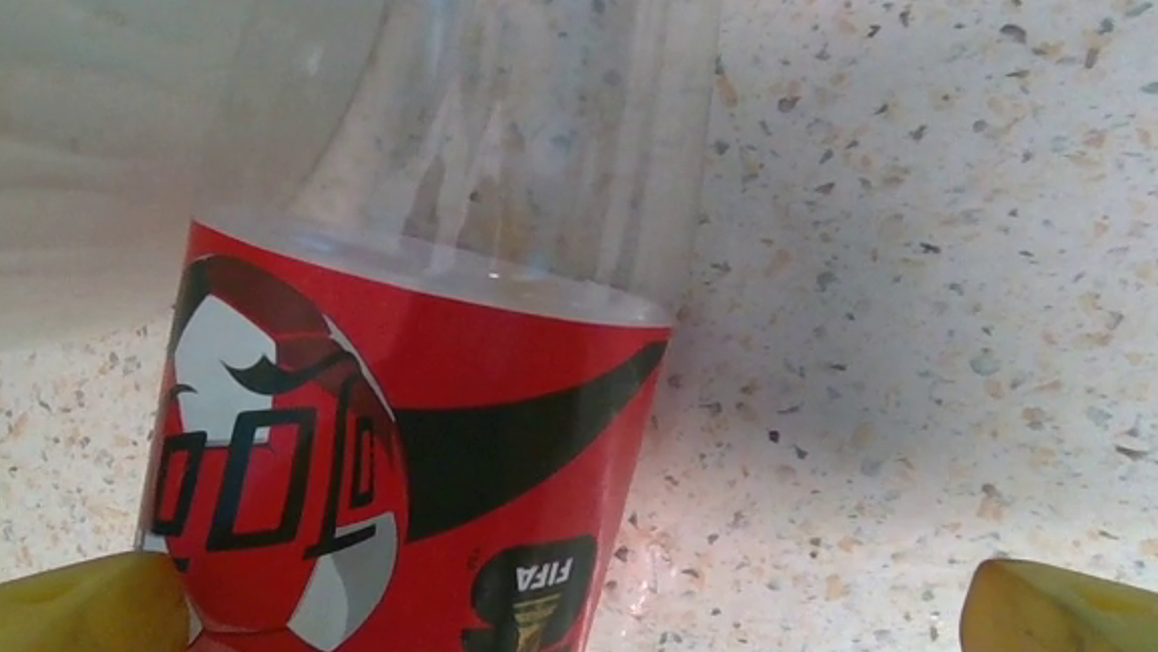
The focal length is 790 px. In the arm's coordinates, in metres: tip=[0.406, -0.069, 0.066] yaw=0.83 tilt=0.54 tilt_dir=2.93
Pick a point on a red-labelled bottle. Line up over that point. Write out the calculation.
Red-labelled bottle: at (380, 514)
Going straight down, the gripper lands at: (599, 567)
Gap right in the picture: about -0.021 m
Gap up in the picture: about 0.011 m
Picture right, in the arm's axes = (cos(yaw), sin(yaw)) = (cos(0.83), sin(0.83)) = (0.675, 0.738)
Picture up, in the arm's axes = (-sin(yaw), cos(yaw)) = (-0.738, 0.675)
Move = gap right * picture right + gap up * picture up = -0.021 * (0.675, 0.738) + 0.011 * (-0.738, 0.675) = (-0.022, -0.008) m
Target = tip + move = (0.406, -0.069) + (-0.022, -0.008) = (0.384, -0.077) m
Distance to move = sqrt((-0.022)^2 + (-0.008)^2) = 0.023 m
Lined up before moving (within 0.02 m)? 0.023 >= 0.02, so no
